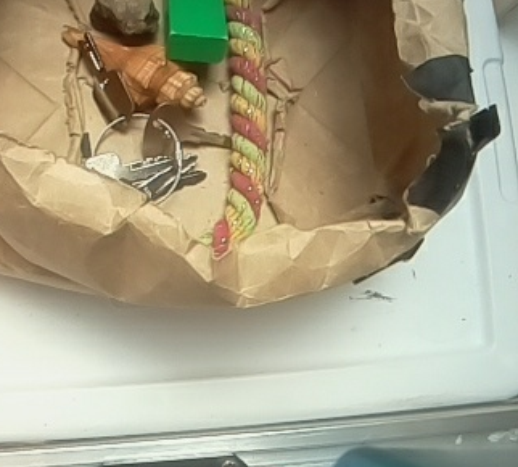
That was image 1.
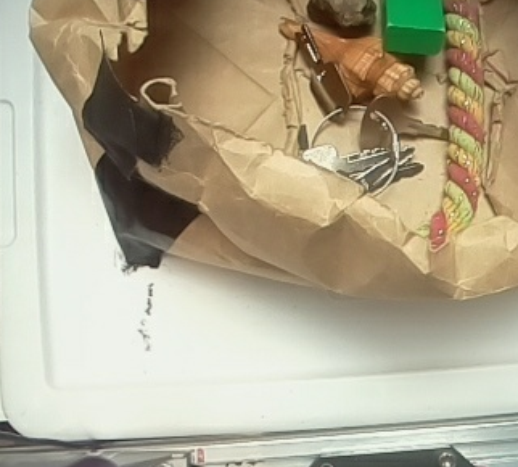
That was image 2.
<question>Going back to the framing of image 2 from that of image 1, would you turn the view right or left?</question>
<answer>left</answer>
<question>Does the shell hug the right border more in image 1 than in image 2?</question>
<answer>no</answer>
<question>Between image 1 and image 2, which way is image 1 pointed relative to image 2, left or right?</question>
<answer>right</answer>
